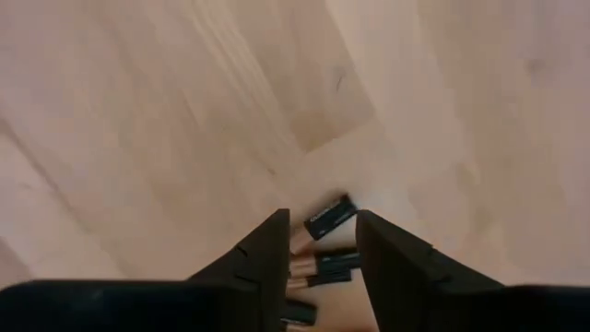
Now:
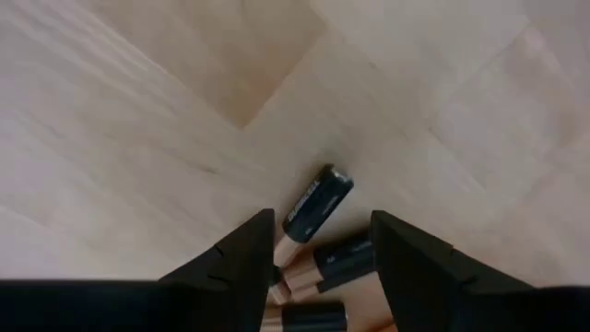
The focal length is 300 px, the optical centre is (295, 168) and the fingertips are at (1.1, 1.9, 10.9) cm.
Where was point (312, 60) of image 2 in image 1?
[360, 131]
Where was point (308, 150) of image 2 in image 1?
[338, 180]
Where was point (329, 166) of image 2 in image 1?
[347, 194]
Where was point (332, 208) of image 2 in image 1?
[342, 221]
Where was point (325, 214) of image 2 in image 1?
[336, 224]
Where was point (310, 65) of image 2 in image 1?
[358, 133]
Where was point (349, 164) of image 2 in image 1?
[358, 198]
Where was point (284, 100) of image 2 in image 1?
[336, 146]
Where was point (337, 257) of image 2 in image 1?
[331, 259]
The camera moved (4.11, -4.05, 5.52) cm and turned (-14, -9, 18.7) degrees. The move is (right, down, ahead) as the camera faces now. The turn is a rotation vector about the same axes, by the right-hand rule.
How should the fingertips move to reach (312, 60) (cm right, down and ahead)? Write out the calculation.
Same point in image 1: (360, 131)
Lens distortion: small
Corrected for the turn = (360, 131) rotated by (14, 9, -18.7) degrees = (387, 20)
Parallax in x = 387 - 312 = 75 px
Pixels from centre = 387 - 295 = 92 px
Depth = (focal length · move right - pixels from centre · move ahead) / parallax = (300 · 4.11 - 92 · 5.52) / 75 = (1233 - 507.84) / 75 = 725.16 / 75 = 9.7 cm
Right of the camera = (x - centre x) · depth / focal length = (312 - 295) · 9.7 / 300 = 0.5 cm
Down from the camera = (y - centre y) · depth / focal length = (60 - 168) · 9.7 / 300 = -3.5 cm
From the fingertips = (right, down, depth) - fingertips = (0.5, -3.5, 9.7) - (1.1, 1.9, 10.9) = (-0.6, -5.4, -1.2) cm
Between the fingers? no
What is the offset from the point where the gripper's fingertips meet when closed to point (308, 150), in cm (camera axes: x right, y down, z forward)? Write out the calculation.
Same point in image 1: (338, 180)
Lens distortion: small
Corrected for the turn = (338, 180) rotated by (14, 9, -18.7) degrees = (378, 83)
Parallax in x = 378 - 308 = 70 px
Pixels from centre = 378 - 295 = 83 px
Depth = (focal length · move right - pixels from centre · move ahead) / parallax = (300 · 4.11 - 83 · 5.52) / 70 = (1233 - 458.16) / 70 = 774.84 / 70 = 11.1 cm
Right of the camera = (x - centre x) · depth / focal length = (308 - 295) · 11.1 / 300 = 0.5 cm
Down from the camera = (y - centre y) · depth / focal length = (150 - 168) · 11.1 / 300 = -0.7 cm
From the fingertips = (right, down, depth) - fingertips = (0.5, -0.7, 11.1) - (1.1, 1.9, 10.9) = (-0.6, -2.6, 0.2) cm
Between the fingers? no
